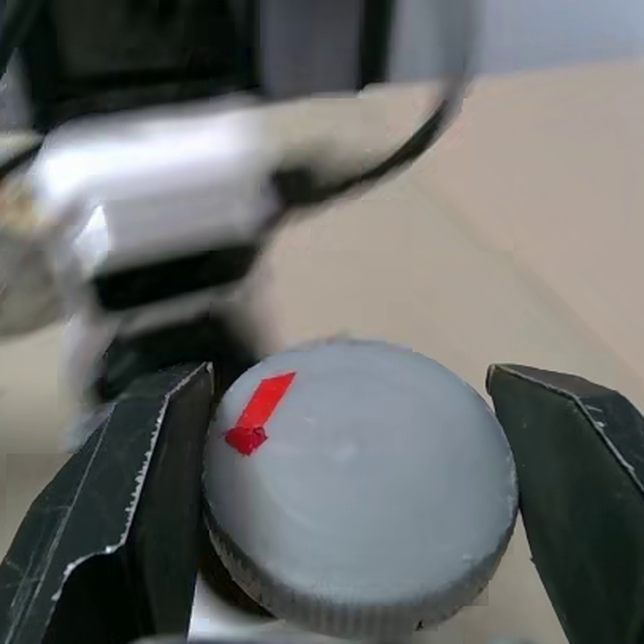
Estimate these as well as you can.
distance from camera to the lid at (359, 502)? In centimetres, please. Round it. 8 centimetres.
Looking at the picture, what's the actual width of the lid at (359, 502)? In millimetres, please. 43 millimetres.
